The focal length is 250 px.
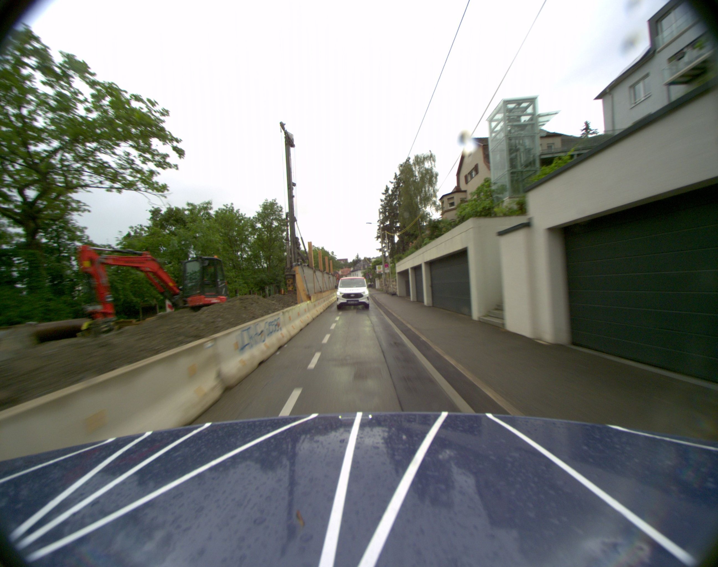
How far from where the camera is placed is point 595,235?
13.5 feet

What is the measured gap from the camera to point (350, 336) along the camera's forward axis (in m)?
7.76

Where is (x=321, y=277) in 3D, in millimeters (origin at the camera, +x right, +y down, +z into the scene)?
(-2852, -652, 18366)

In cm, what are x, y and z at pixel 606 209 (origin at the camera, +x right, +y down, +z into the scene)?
(351, -110, 359)

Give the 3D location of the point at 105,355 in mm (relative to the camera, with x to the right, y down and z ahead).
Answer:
(-3328, 907, 3287)

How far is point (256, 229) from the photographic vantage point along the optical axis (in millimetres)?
37297

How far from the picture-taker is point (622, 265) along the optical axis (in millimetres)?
3720

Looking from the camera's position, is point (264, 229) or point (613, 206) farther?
point (264, 229)

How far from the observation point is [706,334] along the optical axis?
2.85m

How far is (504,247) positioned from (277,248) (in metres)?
34.4

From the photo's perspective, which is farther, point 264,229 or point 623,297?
point 264,229

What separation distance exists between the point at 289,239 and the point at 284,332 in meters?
27.7

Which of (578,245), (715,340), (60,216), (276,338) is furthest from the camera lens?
(60,216)

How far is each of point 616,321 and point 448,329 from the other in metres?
4.22

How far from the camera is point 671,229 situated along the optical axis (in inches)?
122

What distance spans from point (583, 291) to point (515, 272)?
126 cm

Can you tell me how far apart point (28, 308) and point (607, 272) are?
55.2 ft

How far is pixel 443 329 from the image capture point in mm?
7827

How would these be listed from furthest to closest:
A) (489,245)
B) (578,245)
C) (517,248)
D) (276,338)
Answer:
(489,245), (276,338), (517,248), (578,245)

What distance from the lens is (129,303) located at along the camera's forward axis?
42.4ft

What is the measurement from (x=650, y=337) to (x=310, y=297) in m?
12.2

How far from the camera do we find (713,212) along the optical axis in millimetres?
2767

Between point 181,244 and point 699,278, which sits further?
point 181,244
